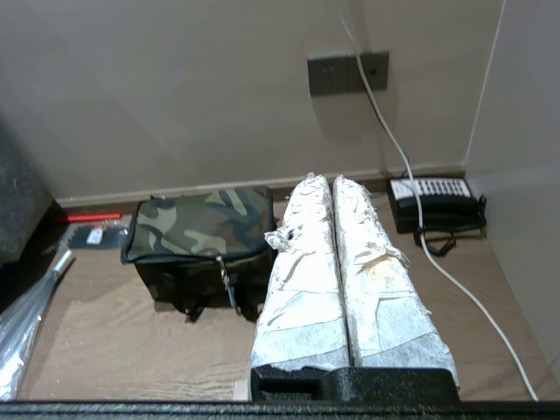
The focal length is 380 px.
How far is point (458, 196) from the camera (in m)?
0.920
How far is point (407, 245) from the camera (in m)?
0.924
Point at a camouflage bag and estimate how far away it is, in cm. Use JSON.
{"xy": [196, 248], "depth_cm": 77.0}
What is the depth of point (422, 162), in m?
1.003
